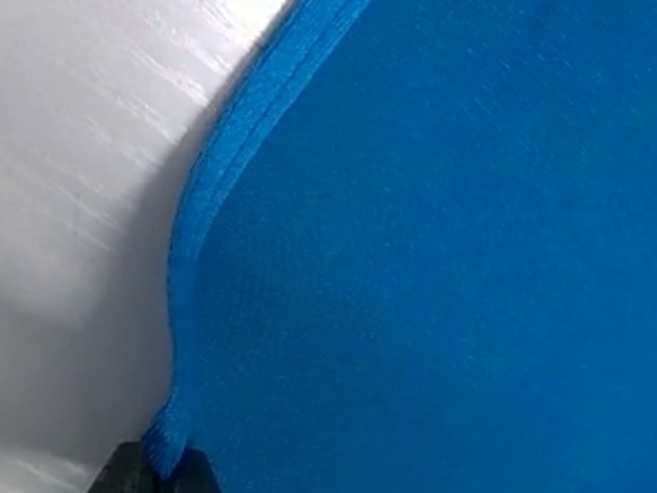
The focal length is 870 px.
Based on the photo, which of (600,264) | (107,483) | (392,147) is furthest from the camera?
(600,264)

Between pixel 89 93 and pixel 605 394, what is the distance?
116mm

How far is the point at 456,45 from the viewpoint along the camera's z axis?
133 millimetres

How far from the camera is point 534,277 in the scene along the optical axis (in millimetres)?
158

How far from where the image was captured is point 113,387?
0.137m

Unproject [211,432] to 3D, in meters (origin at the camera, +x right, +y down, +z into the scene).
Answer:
(-0.020, 0.032, 0.148)

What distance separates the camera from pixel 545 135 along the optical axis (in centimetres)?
14.6

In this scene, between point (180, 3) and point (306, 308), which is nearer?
point (180, 3)

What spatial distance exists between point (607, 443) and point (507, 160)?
0.072 m

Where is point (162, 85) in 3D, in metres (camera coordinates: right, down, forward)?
(-0.023, -0.022, 0.119)

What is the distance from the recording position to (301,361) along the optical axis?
0.149 metres

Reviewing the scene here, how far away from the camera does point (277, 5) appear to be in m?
0.121

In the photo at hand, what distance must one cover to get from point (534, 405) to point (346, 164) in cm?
6.7

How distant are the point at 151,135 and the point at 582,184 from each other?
73mm

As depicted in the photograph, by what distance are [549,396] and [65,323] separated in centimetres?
9.5

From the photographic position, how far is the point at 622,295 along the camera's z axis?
0.546ft

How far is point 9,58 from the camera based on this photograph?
0.363 feet

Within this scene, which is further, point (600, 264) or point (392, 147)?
point (600, 264)

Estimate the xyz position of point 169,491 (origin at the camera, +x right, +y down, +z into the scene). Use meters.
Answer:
(-0.021, 0.033, 0.112)

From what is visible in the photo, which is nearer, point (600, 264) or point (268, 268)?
point (268, 268)

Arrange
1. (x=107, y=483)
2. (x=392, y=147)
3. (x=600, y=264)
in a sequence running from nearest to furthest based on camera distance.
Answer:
(x=107, y=483) < (x=392, y=147) < (x=600, y=264)

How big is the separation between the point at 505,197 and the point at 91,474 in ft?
0.274

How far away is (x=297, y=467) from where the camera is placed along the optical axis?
0.520 ft
